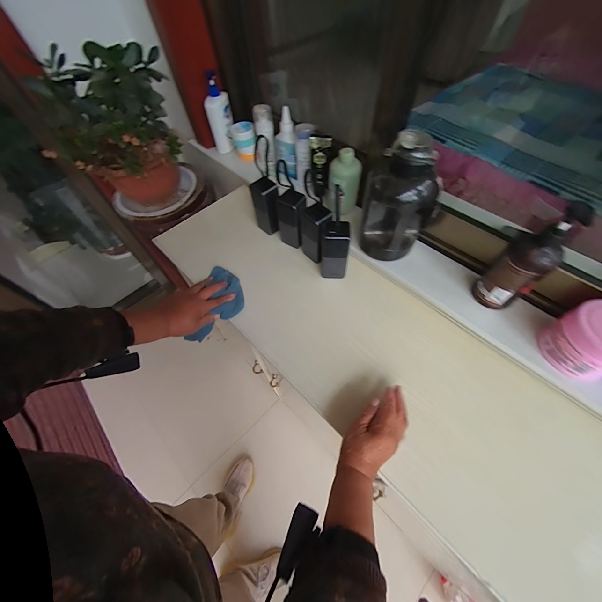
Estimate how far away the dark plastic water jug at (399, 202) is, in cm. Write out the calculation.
Opposite edges: (417, 130), (384, 261)
Actual size ≈ 25.9 cm
Apparent size = √((417 − 384)² + (261 − 130)²) = 135 px
Focal length ≈ 270 px
Depth = focal length × actual size ÷ apparent size = 270 × 25.9 ÷ 135 = 51.8 cm
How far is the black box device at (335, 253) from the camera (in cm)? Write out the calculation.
Opposite edges: (337, 221), (333, 278)
Actual size ≈ 12.1 cm
Apparent size = √((337 − 333)² + (278 − 221)²) = 57 px
Depth = focal length × actual size ÷ apparent size = 270 × 12.1 ÷ 57 = 57.3 cm
